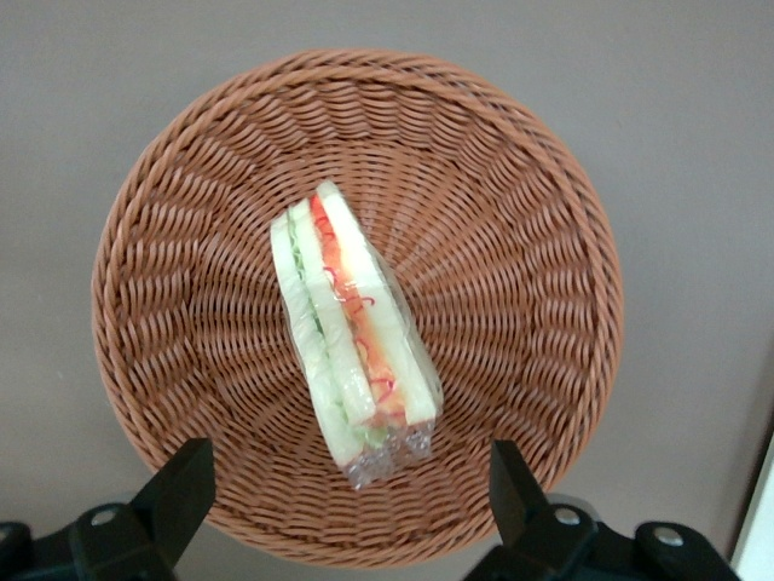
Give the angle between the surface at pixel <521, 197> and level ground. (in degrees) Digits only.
67
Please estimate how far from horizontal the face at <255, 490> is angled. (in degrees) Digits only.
56
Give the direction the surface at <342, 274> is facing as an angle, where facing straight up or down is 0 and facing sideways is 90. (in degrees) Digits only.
39
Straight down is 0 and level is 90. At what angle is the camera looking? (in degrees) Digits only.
8
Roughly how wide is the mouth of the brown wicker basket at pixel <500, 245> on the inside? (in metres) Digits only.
0.272
